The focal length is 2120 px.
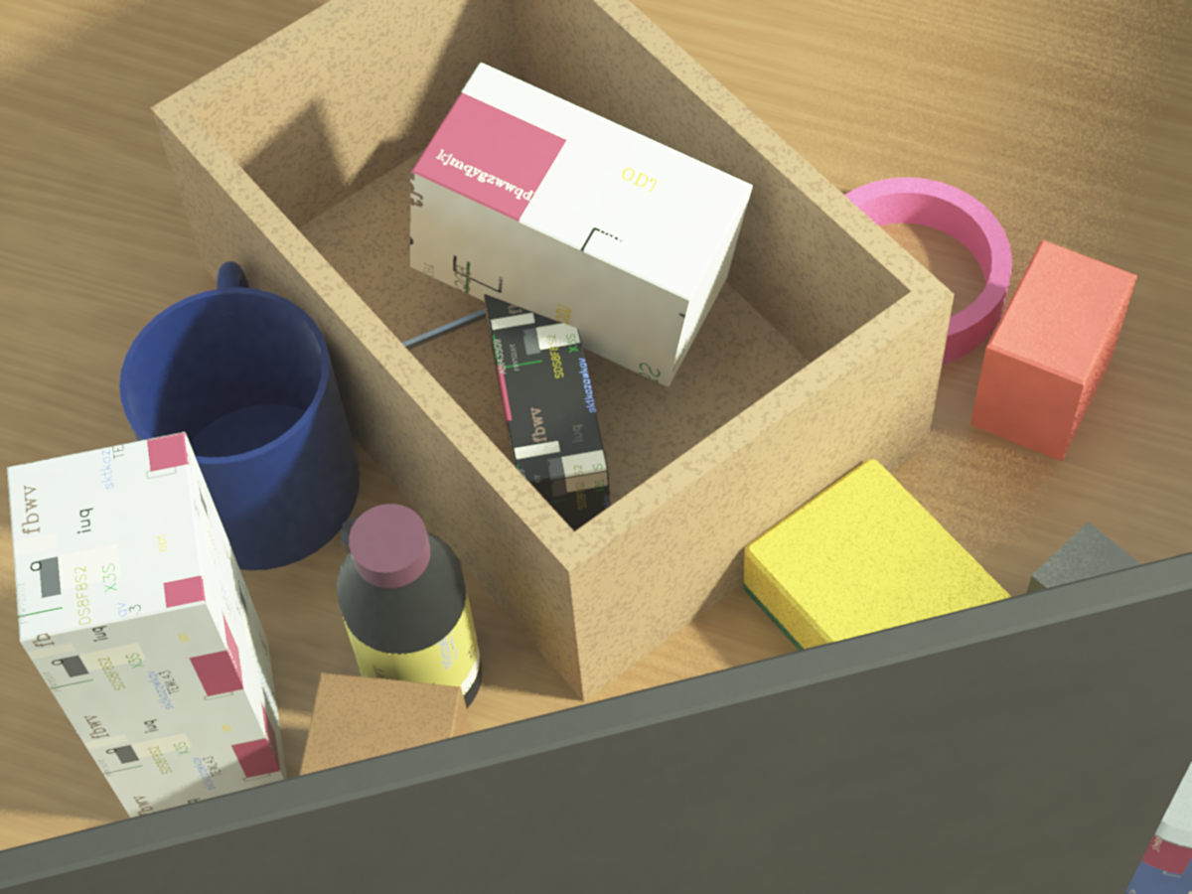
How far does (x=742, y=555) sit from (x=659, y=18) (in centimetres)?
33.6

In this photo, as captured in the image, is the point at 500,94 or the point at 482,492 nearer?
the point at 482,492

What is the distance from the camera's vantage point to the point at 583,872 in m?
0.492

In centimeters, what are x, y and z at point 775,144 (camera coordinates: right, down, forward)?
(7.7, -13.0, 91.1)

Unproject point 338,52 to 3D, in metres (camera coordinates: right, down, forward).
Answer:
(-0.118, -0.181, 0.973)

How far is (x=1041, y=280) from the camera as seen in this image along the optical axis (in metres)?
0.933

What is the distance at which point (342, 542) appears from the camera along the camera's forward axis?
94.7 centimetres

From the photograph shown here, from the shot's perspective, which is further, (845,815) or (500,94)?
(500,94)

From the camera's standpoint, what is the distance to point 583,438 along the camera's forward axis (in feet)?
3.002

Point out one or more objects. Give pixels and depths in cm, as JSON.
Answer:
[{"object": "bottle", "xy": [407, 603], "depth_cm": 82.5}, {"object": "box", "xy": [144, 623], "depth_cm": 74.9}]

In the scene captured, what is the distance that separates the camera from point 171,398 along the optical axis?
37.36 inches

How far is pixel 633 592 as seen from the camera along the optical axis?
33.99 inches

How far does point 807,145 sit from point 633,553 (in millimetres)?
311

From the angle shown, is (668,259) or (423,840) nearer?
(423,840)

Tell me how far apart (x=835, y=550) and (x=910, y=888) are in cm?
34.6

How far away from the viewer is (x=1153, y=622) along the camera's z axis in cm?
45.1

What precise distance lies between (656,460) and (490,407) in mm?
83

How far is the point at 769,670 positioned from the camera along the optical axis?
434 millimetres
